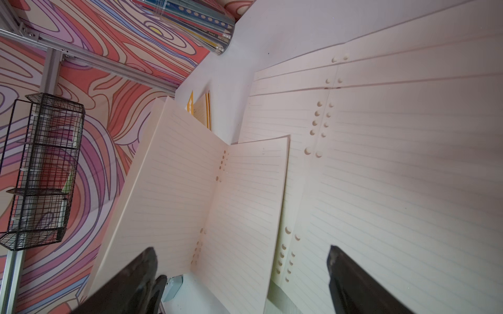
1. Is the notebook near (200, 204) left or right of the robot hand?
left
2. Distance of the notebook near (200, 204) from the lens? [inches] Roughly is fine.
12
